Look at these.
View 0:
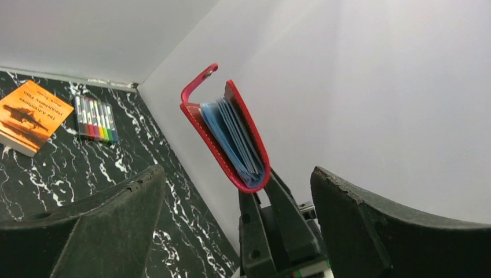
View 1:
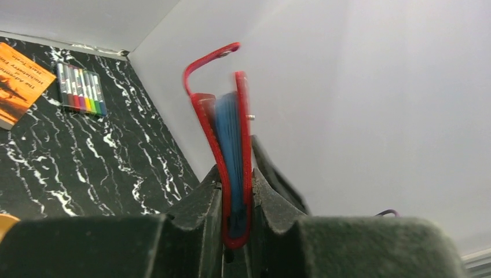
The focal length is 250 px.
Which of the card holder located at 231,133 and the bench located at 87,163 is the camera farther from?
The bench.
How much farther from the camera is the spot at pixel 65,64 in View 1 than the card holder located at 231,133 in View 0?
18.3 inches.
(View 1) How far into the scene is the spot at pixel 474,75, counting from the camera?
21.3 inches.
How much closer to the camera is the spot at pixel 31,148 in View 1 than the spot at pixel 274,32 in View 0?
11.3 inches.
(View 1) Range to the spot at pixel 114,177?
22.6 inches.
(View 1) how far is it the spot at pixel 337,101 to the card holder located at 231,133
24.3 inches.
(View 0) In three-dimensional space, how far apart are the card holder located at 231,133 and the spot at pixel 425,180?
26.2 inches.
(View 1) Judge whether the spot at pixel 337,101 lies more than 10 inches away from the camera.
Yes.
